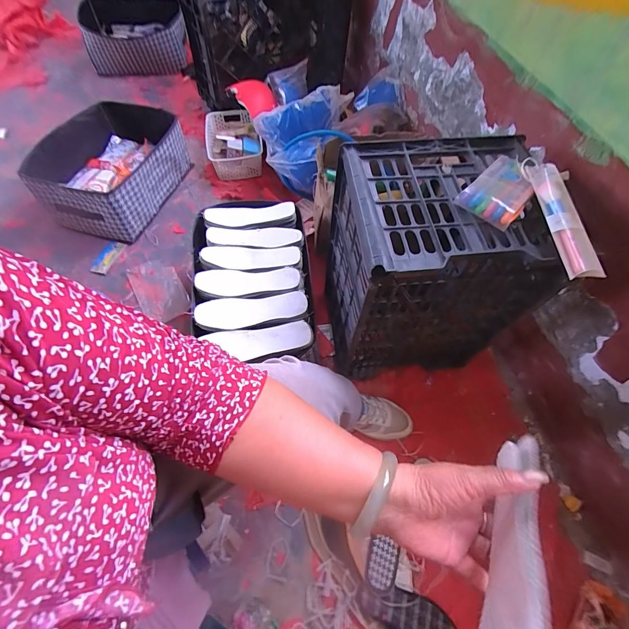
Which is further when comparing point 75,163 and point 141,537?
point 75,163

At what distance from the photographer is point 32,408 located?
0.18 meters

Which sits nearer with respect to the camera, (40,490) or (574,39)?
(40,490)

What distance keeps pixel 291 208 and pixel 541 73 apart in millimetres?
572

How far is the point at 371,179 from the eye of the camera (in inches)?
20.74

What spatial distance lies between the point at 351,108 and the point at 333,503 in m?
1.23

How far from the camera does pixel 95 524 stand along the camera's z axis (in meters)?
0.21

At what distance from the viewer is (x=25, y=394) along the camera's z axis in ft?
0.58

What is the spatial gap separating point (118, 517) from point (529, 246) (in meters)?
0.56

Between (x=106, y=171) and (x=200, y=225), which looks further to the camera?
(x=106, y=171)

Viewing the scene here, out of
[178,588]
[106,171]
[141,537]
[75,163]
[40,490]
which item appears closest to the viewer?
[40,490]

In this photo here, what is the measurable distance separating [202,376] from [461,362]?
2.383 feet

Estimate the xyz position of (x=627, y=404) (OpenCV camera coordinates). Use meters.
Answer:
(0.564, 0.162, 0.585)

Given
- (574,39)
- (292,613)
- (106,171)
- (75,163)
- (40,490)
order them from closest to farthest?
(40,490) → (574,39) → (292,613) → (75,163) → (106,171)

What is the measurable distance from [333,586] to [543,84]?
105.7 cm

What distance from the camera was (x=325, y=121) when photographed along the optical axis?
97.3 cm

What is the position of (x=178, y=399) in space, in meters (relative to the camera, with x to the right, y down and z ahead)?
(-0.113, 0.071, 0.270)

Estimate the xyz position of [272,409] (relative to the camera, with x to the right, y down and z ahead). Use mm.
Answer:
(-38, 85, 292)

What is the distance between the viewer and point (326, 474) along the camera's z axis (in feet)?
0.91

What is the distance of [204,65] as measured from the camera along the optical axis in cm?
139.5

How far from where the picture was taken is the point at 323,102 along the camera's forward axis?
0.93m

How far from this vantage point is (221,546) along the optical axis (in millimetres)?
658

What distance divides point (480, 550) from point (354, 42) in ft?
5.56
